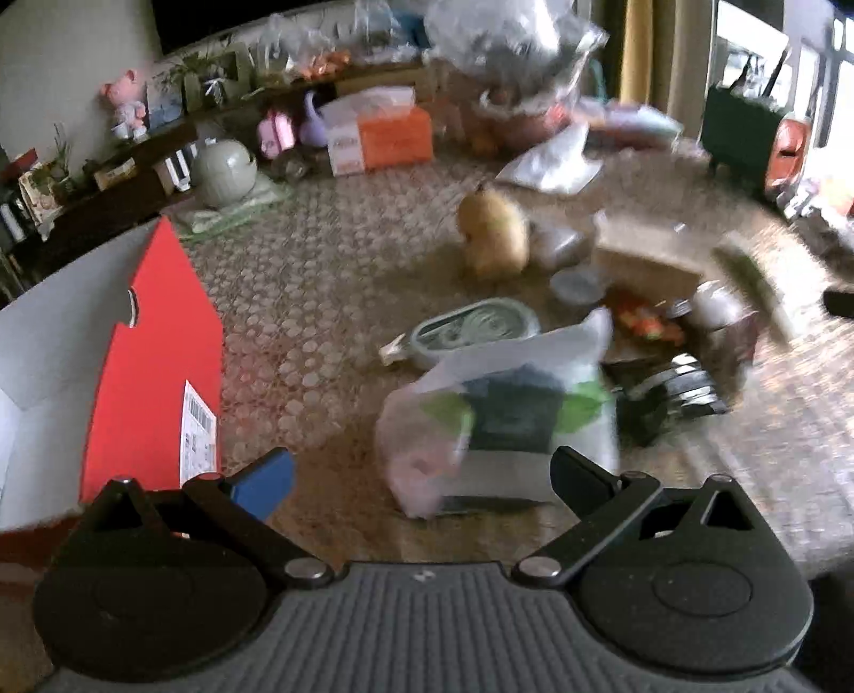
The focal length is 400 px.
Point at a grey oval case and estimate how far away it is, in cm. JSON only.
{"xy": [475, 331], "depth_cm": 24.7}
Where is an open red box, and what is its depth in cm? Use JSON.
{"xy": [155, 363], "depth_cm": 16.9}
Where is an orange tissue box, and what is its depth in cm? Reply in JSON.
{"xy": [385, 134], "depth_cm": 43.6}
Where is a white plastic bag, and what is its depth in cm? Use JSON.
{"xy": [502, 411], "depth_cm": 16.8}
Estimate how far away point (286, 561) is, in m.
0.060
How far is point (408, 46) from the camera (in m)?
1.311
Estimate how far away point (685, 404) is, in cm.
18.6
